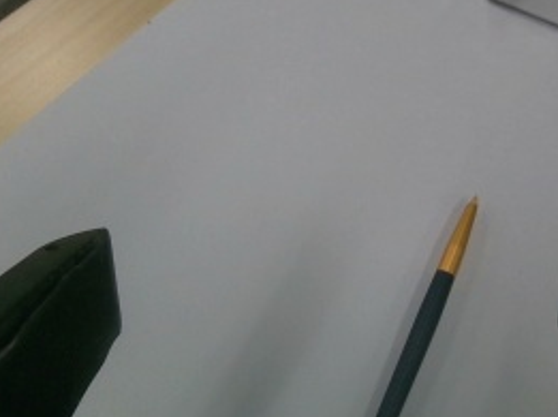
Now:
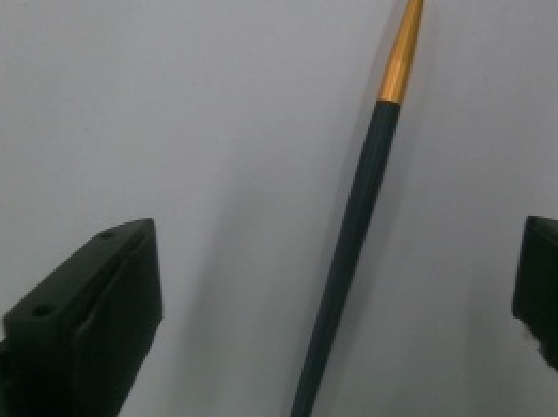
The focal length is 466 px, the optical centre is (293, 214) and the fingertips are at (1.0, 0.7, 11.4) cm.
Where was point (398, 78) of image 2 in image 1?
[455, 256]
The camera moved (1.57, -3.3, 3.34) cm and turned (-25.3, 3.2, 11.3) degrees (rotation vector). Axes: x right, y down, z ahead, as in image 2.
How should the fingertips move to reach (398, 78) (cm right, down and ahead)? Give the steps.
In image 1: (455, 256)
Lens distortion: small
With the camera's turn undone = (455, 256) rotated by (25.3, -3.2, -11.3) degrees = (421, 12)
Parallax in y = 12 - 78 = -66 px
Pixels from centre = 12 - 214 = -202 px
Depth = (focal length × move down - pixels from centre × move ahead) / parallax = (466 × (-3.3) - (-202) × 3.34) / (-66) = (-1537.8 - (-674.68)) / (-66) = -863.12 / (-66) = 13.1 cm
Right of the camera = (x - centre x) × depth / focal length = (398 - 293) × 13.1 / 466 = 3.0 cm
Down from the camera = (y - centre y) × depth / focal length = (78 - 214) × 13.1 / 466 = -3.8 cm
Offset = (right, down, depth) - fingertips = (3.0, -3.8, 13.1) - (1.0, 0.7, 11.4) = (2.0, -4.5, 1.7) cm
Would the fingertips close on that exact spot? no
